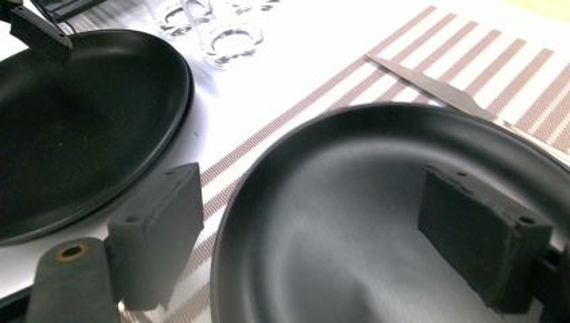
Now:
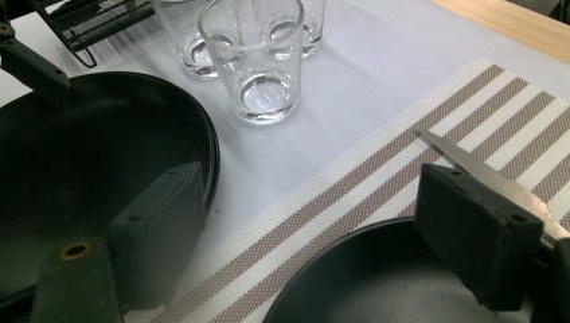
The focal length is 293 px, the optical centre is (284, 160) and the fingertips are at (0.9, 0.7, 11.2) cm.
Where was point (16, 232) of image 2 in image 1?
[15, 159]
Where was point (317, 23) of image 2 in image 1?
out of view
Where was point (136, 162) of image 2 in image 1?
[120, 98]
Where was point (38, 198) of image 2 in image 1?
[33, 133]
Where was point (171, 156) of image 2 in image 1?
[151, 93]
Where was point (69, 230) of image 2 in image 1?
[63, 153]
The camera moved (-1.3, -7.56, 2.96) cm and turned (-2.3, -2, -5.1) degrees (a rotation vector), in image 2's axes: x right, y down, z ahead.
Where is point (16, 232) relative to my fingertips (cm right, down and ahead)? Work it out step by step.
Match in image 1: (15, 159)
Lens distortion: small
Corrected for the turn = (15, 159) rotated by (2.3, 2, 5.1) degrees = (34, 125)
Shift in y = 125 - 232 = -107 px
Pixels from centre = 125 - 160 = -35 px
Depth = (focal length * move down - pixels from centre * move ahead) / shift = (293 * (-7.56) - (-35) * 2.96) / (-107) = (-2215.08 - (-103.6)) / (-107) = -2111.48 / (-107) = 19.7 cm
Right of the camera: about -18.2 cm
Down from the camera: about 4.9 cm
From the fingertips = (right, down, depth) - fingertips = (-18.2, 4.9, 19.7) - (0.9, 0.7, 11.2) = (-19.1, 4.2, 8.5) cm
Would the fingertips close on that exact spot? no
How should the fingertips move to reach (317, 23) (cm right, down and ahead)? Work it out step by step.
Match in image 1: out of view, so can't triangulate
Depth: about 28.1 cm
Right of the camera = (x - centre x) * depth / focal length = (317 - 284) * 28.1 / 293 = 3.2 cm
Down from the camera = (y - centre y) * depth / focal length = (23 - 160) * 28.1 / 293 = -13.1 cm
From the fingertips = (right, down, depth) - fingertips = (3.2, -13.1, 28.1) - (0.9, 0.7, 11.2) = (2.3, -13.8, 16.9) cm
Would the fingertips close on that exact spot? no
